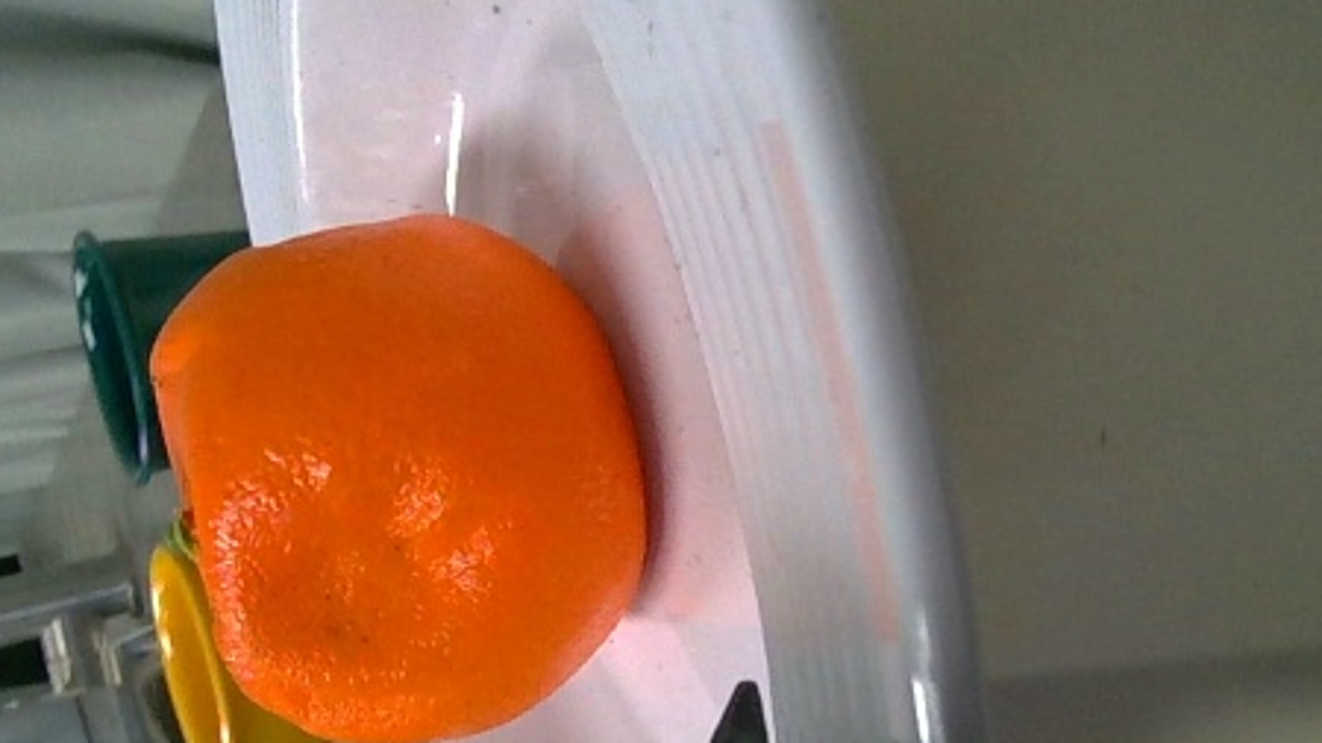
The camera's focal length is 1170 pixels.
The span of the orange at pixel (398,409) from edge to edge is 0.054 metres.
From the lens, the plate at pixel (521,4) is about 0.158 metres away.
The actual distance between the orange at pixel (398,409) and the plate at pixel (521,4) is close to 0.062 metres.
